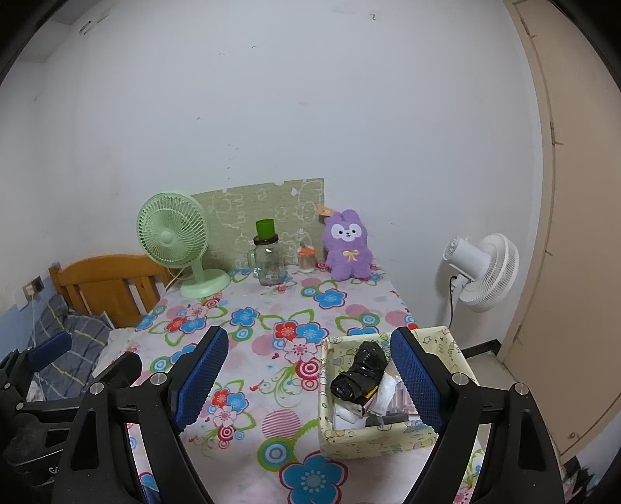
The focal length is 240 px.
Would it be wrong to deny that the white floor fan is to the right of the purple plush bunny, from the camera's perspective?
(A) yes
(B) no
(A) yes
If you swept your gaze across the photo from one side edge to the other, which edge, right or left, should you start from to reach the white floor fan as late as possible?
(A) right
(B) left
(B) left
